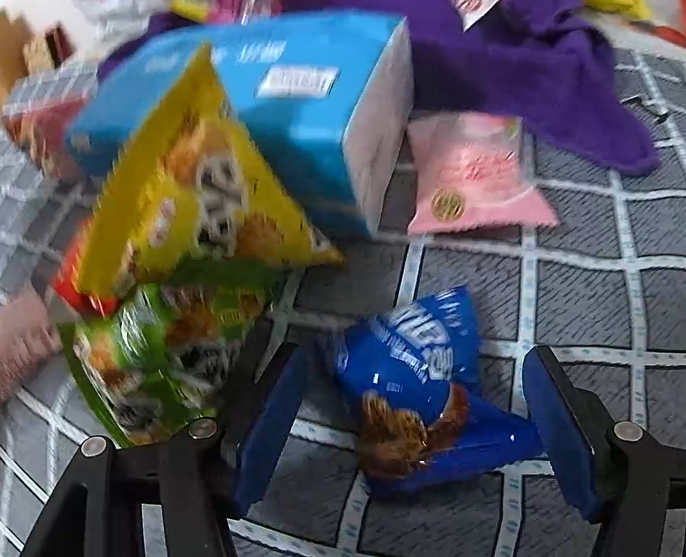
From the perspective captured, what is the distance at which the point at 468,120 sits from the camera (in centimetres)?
15.4

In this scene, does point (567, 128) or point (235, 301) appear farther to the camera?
point (567, 128)

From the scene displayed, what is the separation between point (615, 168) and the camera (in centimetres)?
14.6

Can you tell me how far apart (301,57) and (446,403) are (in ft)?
0.407

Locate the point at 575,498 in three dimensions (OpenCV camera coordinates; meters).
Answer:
(0.044, 0.046, 0.061)

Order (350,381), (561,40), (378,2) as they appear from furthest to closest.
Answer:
1. (378,2)
2. (561,40)
3. (350,381)

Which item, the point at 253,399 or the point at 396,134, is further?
the point at 396,134

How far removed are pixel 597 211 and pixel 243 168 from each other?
0.137 meters

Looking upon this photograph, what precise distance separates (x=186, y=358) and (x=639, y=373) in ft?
0.454

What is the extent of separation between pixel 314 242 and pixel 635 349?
11.6 centimetres

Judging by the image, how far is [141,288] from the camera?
8.7 centimetres

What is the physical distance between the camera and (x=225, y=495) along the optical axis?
0.217ft

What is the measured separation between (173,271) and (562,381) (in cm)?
9.8

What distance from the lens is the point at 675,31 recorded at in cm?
22.2

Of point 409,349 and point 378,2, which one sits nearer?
point 409,349

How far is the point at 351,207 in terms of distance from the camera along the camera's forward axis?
0.446 feet

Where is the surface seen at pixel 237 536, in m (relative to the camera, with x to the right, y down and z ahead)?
(-0.035, 0.078, 0.099)

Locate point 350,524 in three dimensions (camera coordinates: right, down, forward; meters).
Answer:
(-0.001, 0.070, 0.098)

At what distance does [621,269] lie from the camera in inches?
4.85

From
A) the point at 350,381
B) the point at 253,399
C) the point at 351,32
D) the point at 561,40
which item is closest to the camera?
the point at 253,399

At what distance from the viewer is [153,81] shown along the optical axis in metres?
0.146

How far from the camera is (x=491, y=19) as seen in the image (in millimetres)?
212

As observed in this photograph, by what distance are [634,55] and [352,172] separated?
23.2cm
